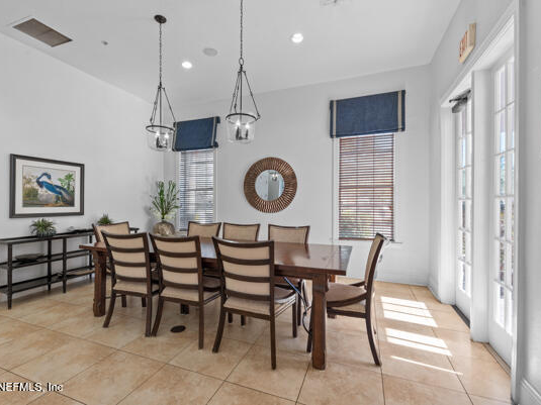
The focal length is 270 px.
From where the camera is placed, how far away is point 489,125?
96.0 inches

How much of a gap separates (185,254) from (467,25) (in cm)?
331

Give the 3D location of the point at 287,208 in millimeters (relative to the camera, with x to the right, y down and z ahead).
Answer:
(291, 107, 4667)

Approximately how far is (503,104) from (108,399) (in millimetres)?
3645

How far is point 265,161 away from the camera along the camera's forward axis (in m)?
4.80

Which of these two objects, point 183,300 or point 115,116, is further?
point 115,116

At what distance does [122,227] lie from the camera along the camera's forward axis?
330 cm

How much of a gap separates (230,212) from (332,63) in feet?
9.93

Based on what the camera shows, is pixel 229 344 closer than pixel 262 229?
Yes

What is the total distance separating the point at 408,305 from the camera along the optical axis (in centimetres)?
325

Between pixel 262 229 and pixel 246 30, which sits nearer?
pixel 246 30

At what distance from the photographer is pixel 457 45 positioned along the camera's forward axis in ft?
9.35

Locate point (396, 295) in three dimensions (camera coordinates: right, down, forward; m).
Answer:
(1.66, 1.23, 3.58)

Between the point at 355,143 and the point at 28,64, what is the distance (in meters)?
4.77

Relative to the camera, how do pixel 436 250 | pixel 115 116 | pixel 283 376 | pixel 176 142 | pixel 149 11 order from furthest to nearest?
pixel 176 142 > pixel 115 116 > pixel 436 250 > pixel 149 11 > pixel 283 376

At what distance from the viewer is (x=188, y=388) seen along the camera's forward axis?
174cm

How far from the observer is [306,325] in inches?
105

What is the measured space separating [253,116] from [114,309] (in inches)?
107

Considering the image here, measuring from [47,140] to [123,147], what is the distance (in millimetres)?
1241

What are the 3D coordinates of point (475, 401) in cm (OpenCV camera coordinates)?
(128, 124, 172)

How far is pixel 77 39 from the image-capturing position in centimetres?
324

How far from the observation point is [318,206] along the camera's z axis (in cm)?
449

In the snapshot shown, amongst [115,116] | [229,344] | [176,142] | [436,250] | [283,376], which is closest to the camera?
[283,376]
